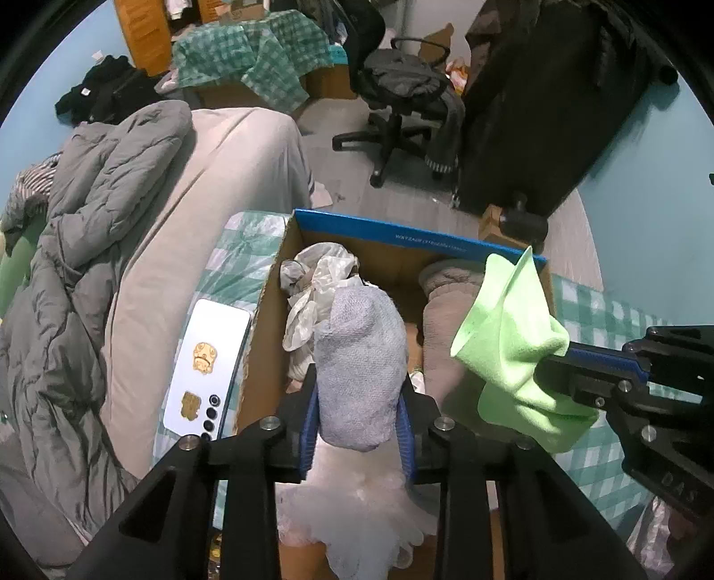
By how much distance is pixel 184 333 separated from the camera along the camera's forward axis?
27.7cm

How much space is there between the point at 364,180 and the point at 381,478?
1318 millimetres

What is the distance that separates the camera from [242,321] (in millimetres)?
278

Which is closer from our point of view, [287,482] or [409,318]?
[287,482]

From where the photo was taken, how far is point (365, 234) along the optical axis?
0.22m

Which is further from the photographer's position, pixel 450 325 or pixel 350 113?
pixel 350 113

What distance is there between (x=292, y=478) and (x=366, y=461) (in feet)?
0.33

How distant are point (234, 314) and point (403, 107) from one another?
3.219 feet

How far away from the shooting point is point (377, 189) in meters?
1.24

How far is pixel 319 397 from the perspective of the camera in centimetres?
9.6

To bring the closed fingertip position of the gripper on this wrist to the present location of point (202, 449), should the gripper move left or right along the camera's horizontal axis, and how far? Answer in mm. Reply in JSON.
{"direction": "left", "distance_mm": 46}

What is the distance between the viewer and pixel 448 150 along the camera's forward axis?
102.1cm

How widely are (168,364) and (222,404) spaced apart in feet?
1.28

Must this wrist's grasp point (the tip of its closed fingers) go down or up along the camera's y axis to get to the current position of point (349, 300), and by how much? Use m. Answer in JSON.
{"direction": "up", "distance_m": 0.035}

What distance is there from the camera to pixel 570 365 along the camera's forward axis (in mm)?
93

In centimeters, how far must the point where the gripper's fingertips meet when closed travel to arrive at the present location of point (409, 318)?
17.2

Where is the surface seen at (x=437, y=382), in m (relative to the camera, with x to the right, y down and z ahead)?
(0.055, 0.055, 0.174)

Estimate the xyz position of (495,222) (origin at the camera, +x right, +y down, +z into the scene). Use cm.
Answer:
(62.5, -35.1, 107.7)

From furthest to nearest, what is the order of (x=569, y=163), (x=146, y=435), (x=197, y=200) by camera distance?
(x=569, y=163), (x=197, y=200), (x=146, y=435)

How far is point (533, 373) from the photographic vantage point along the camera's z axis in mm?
110

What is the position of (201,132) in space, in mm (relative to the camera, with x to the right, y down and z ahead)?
(-566, -622, 755)

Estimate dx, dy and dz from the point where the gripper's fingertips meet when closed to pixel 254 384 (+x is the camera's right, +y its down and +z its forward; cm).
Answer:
(-6.8, 2.2, 4.0)

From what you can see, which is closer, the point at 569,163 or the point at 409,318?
the point at 409,318

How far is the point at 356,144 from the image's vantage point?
135.6 centimetres

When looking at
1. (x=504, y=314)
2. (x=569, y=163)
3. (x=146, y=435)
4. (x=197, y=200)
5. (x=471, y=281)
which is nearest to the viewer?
(x=504, y=314)

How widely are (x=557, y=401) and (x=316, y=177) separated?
136.8 cm

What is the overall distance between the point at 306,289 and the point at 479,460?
17.3 centimetres
